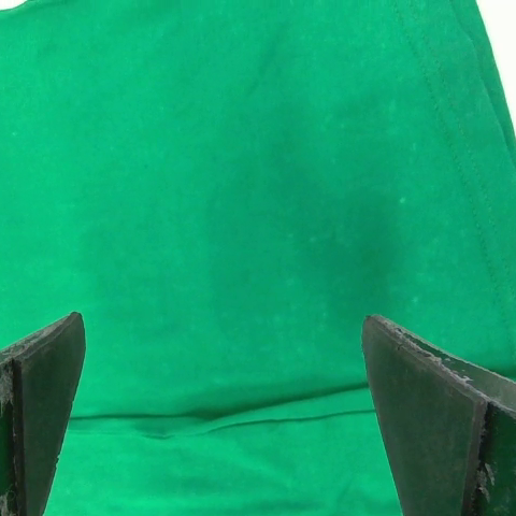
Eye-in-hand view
axial distance tip to the green t-shirt located at x=216, y=172: 4 in
